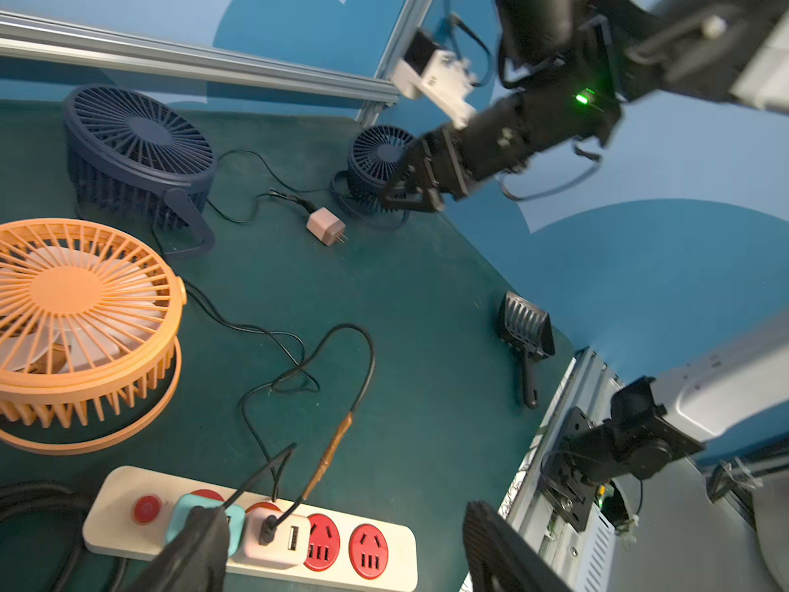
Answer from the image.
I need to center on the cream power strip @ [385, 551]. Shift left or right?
Right
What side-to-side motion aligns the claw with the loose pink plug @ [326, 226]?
1.2 inches left
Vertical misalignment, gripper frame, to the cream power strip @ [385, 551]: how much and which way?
7.7 inches down
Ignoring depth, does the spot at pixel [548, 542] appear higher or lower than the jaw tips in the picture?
Lower
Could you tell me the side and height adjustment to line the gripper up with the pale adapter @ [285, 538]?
1.6 inches left and 5.1 inches down
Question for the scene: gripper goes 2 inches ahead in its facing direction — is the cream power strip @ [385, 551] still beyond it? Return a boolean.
True
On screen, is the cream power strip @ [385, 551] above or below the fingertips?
Below
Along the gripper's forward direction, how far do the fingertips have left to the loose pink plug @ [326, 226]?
~16.2 inches
